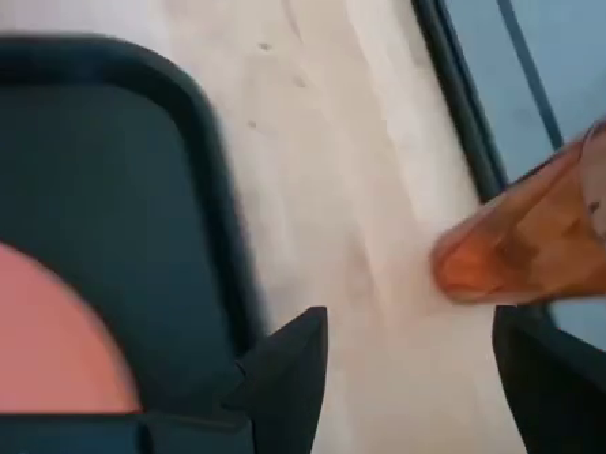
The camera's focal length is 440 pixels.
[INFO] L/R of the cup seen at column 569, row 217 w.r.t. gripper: right
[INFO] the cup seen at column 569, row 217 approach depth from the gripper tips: 4.1 inches
